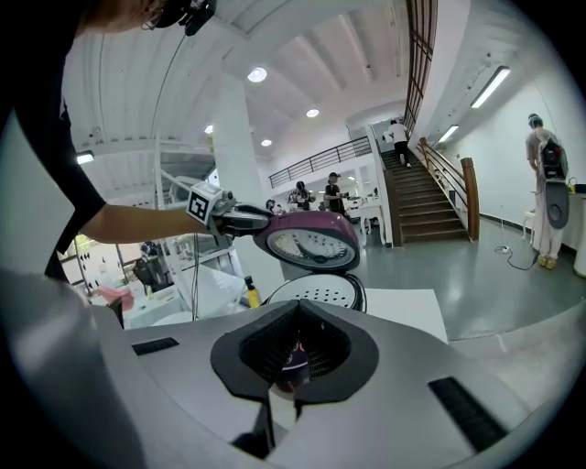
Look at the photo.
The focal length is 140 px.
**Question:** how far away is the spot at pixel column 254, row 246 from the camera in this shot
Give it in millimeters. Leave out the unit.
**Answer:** 1006

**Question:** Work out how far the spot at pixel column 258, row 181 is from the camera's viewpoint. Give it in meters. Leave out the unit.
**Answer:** 1.041

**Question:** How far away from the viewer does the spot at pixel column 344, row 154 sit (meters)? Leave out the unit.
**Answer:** 5.780

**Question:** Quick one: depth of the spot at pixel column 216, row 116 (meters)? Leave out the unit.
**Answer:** 0.843

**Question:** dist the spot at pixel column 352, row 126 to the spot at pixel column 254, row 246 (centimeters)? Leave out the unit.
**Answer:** 745.7

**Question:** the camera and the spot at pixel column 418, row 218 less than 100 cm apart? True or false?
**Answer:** False

